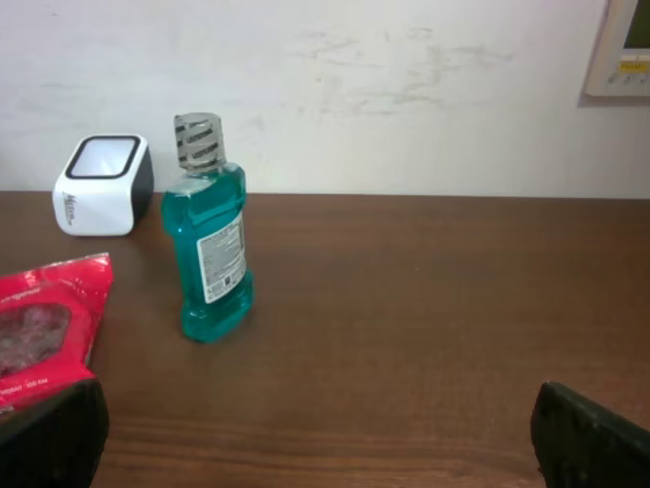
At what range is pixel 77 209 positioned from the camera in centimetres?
49.5

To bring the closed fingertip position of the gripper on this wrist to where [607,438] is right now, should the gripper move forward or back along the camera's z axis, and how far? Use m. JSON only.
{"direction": "back", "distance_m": 0.023}

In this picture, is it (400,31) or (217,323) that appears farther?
(400,31)

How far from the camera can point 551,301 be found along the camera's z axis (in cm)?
41.5

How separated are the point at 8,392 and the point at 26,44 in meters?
0.469

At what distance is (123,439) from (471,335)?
27.3 cm

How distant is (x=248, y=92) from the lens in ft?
1.855

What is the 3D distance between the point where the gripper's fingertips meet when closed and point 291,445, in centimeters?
20.6

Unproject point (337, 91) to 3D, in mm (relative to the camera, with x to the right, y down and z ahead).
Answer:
(16, -195, 562)

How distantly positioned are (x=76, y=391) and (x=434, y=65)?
55.5 cm

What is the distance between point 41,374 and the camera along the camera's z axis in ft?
0.933

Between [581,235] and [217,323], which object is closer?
[217,323]

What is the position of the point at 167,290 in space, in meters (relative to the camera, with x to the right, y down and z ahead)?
(-0.153, 0.045, 0.422)

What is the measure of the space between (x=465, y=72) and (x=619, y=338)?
1.147 feet

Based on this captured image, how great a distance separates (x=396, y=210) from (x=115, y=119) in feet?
1.304

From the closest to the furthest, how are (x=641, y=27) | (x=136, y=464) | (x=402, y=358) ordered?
(x=136, y=464) < (x=402, y=358) < (x=641, y=27)

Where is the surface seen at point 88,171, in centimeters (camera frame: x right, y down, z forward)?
(-27.9, -8.5, 51.1)

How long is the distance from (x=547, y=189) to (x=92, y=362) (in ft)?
1.964

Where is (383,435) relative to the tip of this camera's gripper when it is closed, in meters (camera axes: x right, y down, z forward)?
(0.040, 0.089, 0.190)

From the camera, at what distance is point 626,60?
0.533m

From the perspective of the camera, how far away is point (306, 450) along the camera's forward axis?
27.5 centimetres

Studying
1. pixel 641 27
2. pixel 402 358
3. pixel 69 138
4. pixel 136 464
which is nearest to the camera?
pixel 136 464

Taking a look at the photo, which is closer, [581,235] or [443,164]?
[581,235]

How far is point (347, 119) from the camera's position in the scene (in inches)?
22.88

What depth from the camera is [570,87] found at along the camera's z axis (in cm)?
55.4

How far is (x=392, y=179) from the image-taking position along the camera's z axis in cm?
62.3

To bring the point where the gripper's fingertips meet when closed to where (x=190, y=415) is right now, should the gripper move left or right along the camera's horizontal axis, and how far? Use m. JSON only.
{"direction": "left", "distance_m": 0.090}
